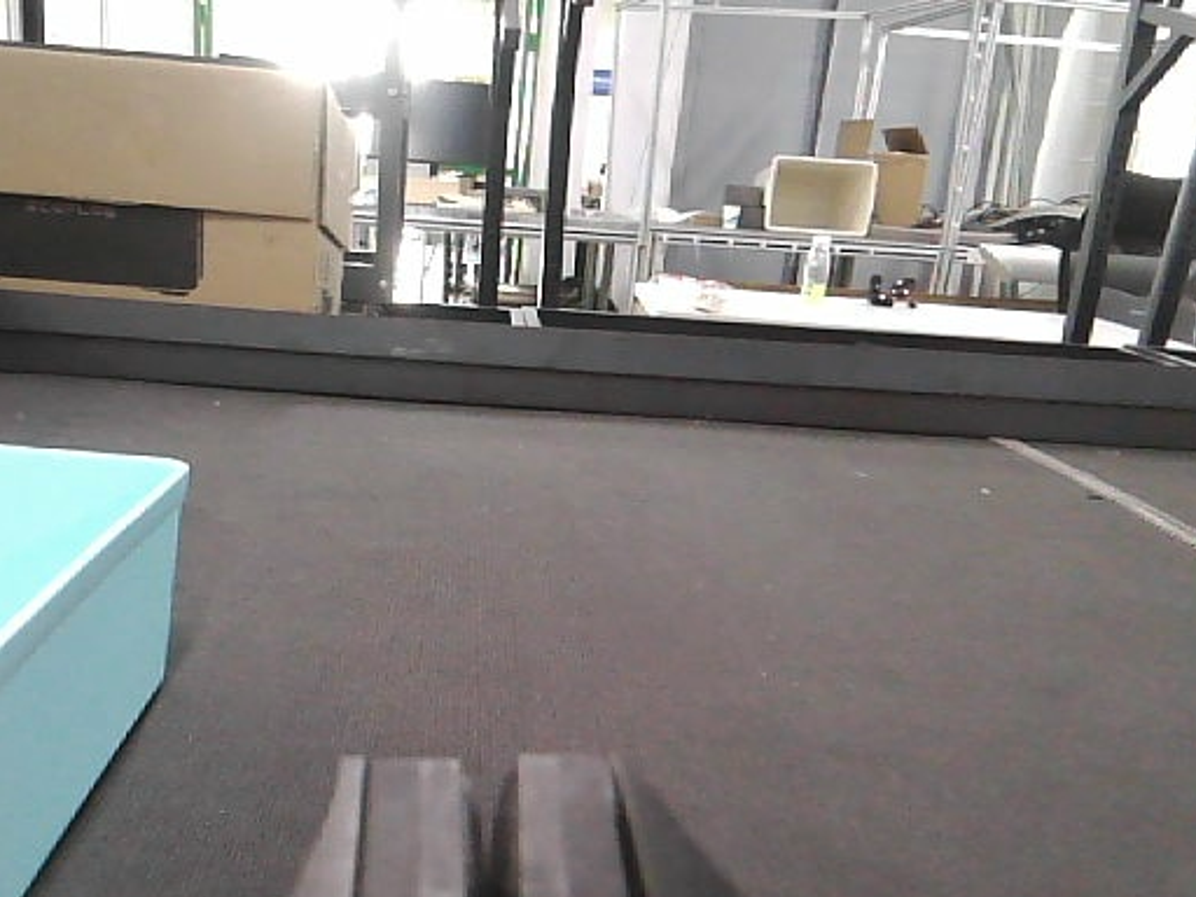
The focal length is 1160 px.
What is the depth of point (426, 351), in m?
1.097
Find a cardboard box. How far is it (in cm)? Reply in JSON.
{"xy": [61, 174], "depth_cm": 102.7}
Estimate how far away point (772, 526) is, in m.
0.815
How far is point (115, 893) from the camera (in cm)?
38.5
